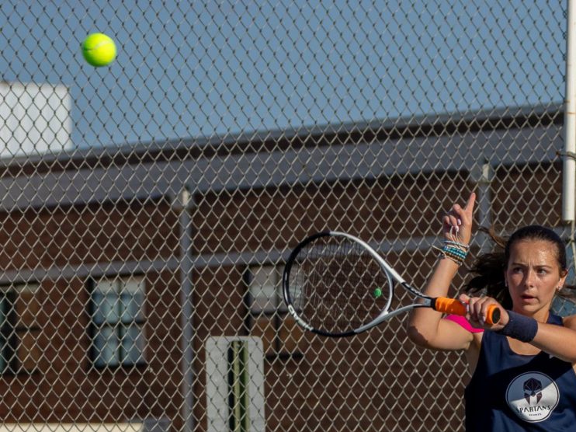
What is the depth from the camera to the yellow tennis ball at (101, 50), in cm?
1611.6
